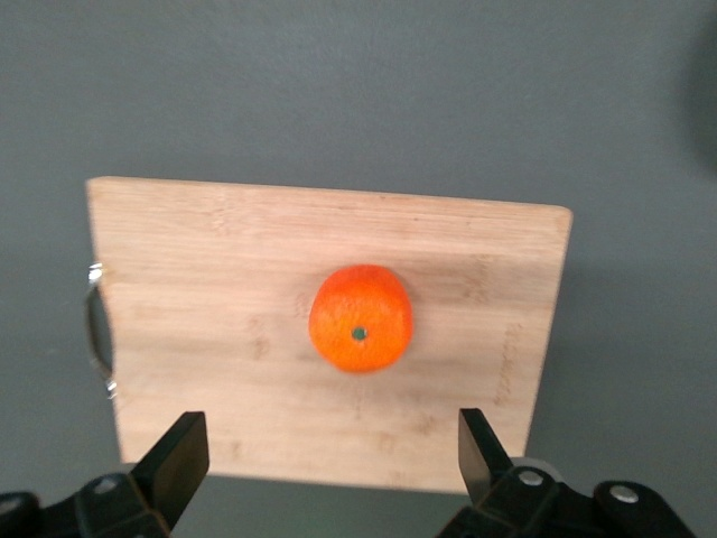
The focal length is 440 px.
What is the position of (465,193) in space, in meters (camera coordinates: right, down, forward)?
(0.072, -0.056, 0.302)

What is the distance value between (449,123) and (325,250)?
4.72 inches

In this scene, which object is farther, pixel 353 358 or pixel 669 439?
pixel 669 439

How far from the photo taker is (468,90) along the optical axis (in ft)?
0.930

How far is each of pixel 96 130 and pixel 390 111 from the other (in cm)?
20.3

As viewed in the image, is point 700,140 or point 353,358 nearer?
point 353,358

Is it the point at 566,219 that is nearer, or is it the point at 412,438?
the point at 566,219

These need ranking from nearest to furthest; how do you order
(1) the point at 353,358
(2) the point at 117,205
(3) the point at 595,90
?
(1) the point at 353,358, (3) the point at 595,90, (2) the point at 117,205

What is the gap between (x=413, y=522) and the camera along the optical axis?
15.07 inches

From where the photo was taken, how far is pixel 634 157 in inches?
11.49

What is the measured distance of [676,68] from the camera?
276 millimetres

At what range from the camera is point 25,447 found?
0.374 metres

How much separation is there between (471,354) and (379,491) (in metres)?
0.153

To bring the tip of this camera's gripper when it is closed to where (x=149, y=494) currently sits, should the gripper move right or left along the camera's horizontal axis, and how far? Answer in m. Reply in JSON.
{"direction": "left", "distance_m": 0.045}

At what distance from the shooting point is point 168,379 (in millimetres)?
339

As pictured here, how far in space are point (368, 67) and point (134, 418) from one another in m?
0.323

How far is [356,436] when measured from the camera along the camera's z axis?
1.138 feet

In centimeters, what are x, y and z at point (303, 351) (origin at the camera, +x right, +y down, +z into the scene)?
(-4.4, 5.8, 32.7)

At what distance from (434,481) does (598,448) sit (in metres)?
0.139

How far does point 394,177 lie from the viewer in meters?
0.300

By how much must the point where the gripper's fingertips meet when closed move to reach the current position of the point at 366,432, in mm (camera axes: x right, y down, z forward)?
(14, 64, 181)

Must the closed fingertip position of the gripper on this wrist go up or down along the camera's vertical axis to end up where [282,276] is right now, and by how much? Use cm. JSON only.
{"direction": "up", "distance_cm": 6.0}

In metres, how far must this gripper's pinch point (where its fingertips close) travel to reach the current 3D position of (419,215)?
0.173

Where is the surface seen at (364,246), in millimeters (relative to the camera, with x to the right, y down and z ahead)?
(2, -19, 302)

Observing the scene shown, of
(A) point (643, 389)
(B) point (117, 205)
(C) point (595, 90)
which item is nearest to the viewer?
(C) point (595, 90)

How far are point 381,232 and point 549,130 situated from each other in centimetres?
13.1

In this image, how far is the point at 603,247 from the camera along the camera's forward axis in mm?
310
